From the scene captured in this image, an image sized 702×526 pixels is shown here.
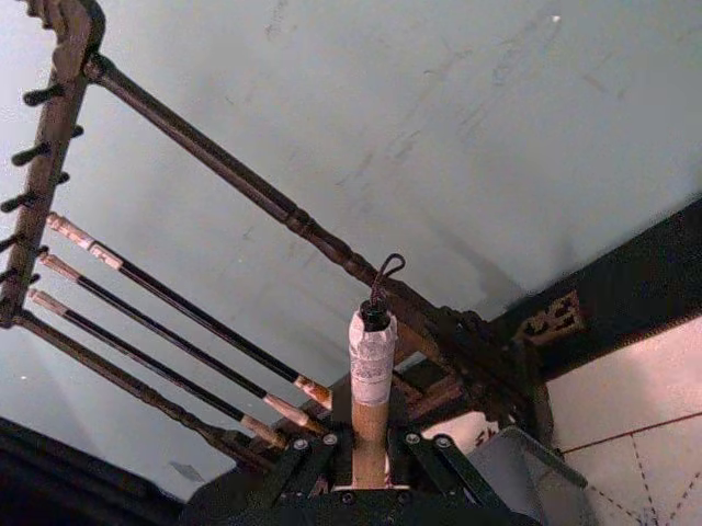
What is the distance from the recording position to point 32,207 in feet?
0.873

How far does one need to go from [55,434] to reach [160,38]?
866mm

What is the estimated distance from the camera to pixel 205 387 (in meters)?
0.605

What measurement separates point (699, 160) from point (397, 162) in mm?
197

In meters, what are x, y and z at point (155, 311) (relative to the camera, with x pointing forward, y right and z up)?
(0.516, -0.232, -0.058)

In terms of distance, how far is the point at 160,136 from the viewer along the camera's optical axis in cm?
35.6

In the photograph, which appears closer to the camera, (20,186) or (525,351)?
(525,351)

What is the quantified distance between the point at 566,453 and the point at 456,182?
0.194 meters

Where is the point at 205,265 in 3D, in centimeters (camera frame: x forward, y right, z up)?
(44.5, -14.7, -0.2)

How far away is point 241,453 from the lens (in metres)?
0.393

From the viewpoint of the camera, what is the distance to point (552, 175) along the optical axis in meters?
0.306

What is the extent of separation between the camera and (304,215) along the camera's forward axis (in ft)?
0.770

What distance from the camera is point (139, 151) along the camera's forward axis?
37.1 cm

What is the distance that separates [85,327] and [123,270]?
0.273ft

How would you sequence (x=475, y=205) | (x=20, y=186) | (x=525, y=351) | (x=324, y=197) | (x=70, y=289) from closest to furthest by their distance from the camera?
(x=525, y=351) → (x=475, y=205) → (x=324, y=197) → (x=20, y=186) → (x=70, y=289)

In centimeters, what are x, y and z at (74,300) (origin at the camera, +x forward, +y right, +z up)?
(54.1, -34.7, -4.7)

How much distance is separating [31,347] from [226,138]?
21.02 inches

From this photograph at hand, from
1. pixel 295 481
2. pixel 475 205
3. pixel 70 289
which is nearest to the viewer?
pixel 295 481

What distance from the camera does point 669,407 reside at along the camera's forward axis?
22.1cm

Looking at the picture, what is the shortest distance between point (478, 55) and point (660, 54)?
102mm

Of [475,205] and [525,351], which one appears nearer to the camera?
[525,351]

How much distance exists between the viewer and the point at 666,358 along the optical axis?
9.30 inches

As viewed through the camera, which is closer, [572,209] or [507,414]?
[507,414]
